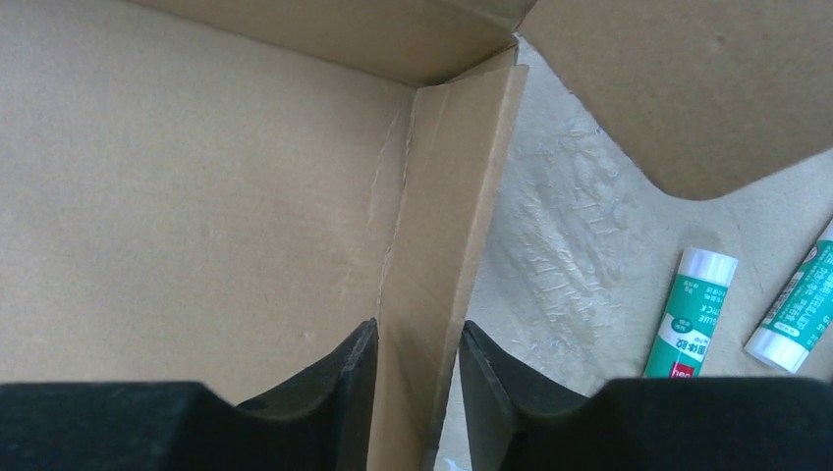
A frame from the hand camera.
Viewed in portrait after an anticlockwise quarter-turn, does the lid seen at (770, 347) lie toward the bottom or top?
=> Top.
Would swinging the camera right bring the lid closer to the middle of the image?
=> Yes.
